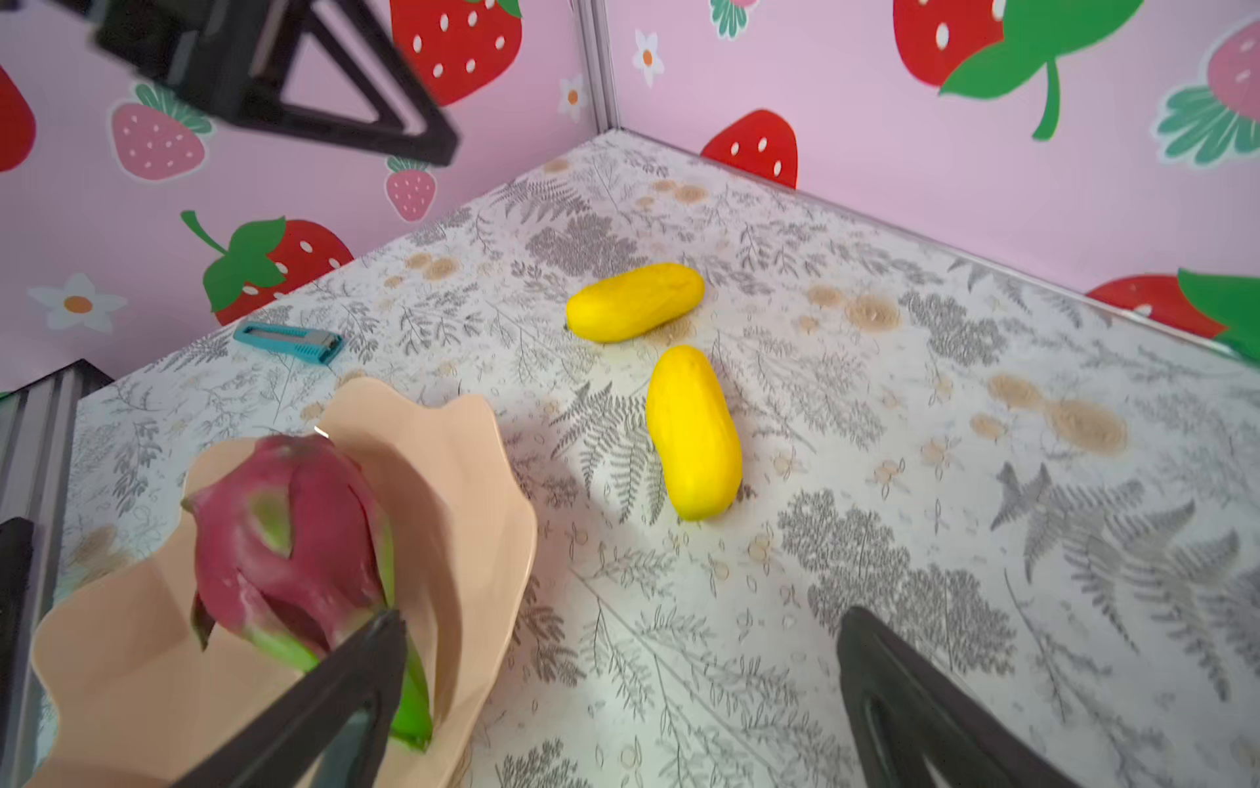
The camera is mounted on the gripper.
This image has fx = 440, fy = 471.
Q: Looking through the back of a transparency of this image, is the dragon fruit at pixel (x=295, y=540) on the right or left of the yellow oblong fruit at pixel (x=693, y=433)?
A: right
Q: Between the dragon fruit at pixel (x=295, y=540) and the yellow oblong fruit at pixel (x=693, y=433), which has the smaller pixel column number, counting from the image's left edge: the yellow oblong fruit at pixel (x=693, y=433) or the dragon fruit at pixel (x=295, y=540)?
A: the dragon fruit
